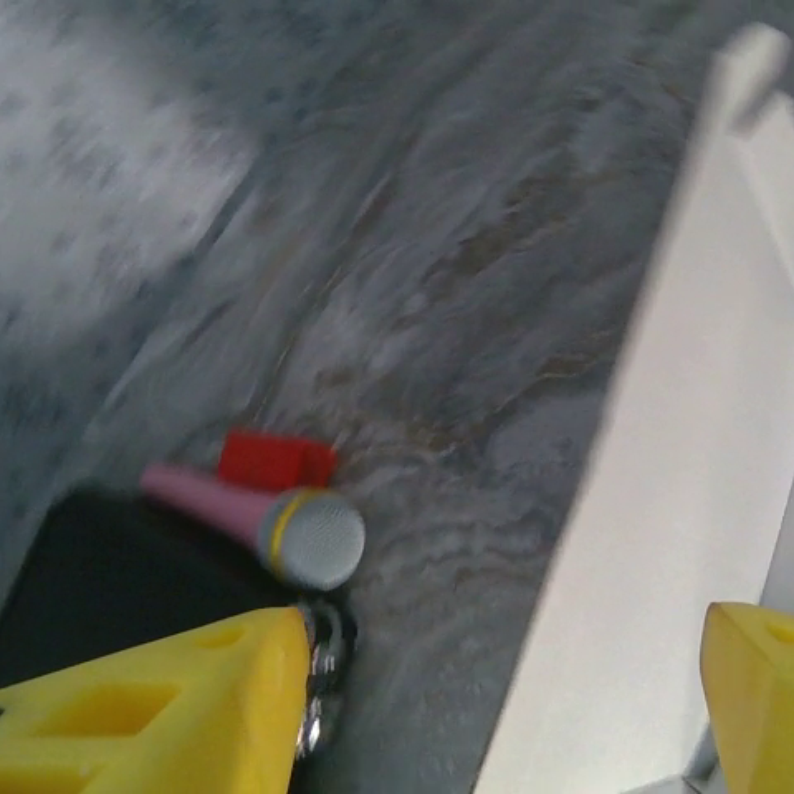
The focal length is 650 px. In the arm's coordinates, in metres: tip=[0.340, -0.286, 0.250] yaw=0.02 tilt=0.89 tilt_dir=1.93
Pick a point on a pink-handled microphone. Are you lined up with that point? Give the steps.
Pink-handled microphone: pixel (305, 533)
Spot straight below the gripper: (645, 648)
Offset right in the picture ~ -0.177 m
Offset up in the picture ~ 0.056 m
Picture right, in the arm's axes = (cos(yaw), sin(yaw)) = (cos(0.02), sin(0.02)) = (1.000, 0.020)
Picture up, in the arm's axes = (-sin(yaw), cos(yaw)) = (-0.020, 1.000)
Move = offset right * picture right + offset up * picture up = -0.177 * (1.000, 0.020) + 0.056 * (-0.020, 1.000) = (-0.178, 0.052) m
Target = tip + move = (0.340, -0.286) + (-0.178, 0.052) = (0.162, -0.234) m
Length of the move = sqrt((-0.178)**2 + 0.052**2) = 0.185 m
Lined up (within 0.02 m)? 0.185 >= 0.02, so no
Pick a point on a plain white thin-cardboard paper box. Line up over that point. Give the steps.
Plain white thin-cardboard paper box: pixel (789, 462)
Spot straight below the gripper: (645, 648)
Offset right in the picture ~ 0.052 m
Offset up in the picture ~ 0.077 m
Picture right, in the arm's axes = (cos(yaw), sin(yaw)) = (cos(0.02), sin(0.02)) = (1.000, 0.020)
Picture up, in the arm's axes = (-sin(yaw), cos(yaw)) = (-0.020, 1.000)
Move = offset right * picture right + offset up * picture up = 0.052 * (1.000, 0.020) + 0.077 * (-0.020, 1.000) = (0.050, 0.078) m
Target = tip + move = (0.340, -0.286) + (0.050, 0.078) = (0.390, -0.208) m
Length of the move = sqrt(0.050**2 + 0.078**2) = 0.093 m
Already lined up (within 0.02 m)? 0.093 >= 0.02, so no
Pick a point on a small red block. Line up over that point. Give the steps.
Small red block: pixel (260, 462)
Spot straight below the gripper: (645, 648)
Offset right in the picture ~ -0.225 m
Offset up in the picture ~ 0.102 m
Picture right, in the arm's axes = (cos(yaw), sin(yaw)) = (cos(0.02), sin(0.02)) = (1.000, 0.020)
Picture up, in the arm's axes = (-sin(yaw), cos(yaw)) = (-0.020, 1.000)
Move = offset right * picture right + offset up * picture up = -0.225 * (1.000, 0.020) + 0.102 * (-0.020, 1.000) = (-0.227, 0.097) m
Target = tip + move = (0.340, -0.286) + (-0.227, 0.097) = (0.113, -0.189) m
Length of the move = sqrt((-0.227)**2 + 0.097**2) = 0.247 m
Already lined up (within 0.02 m)? 0.247 >= 0.02, so no
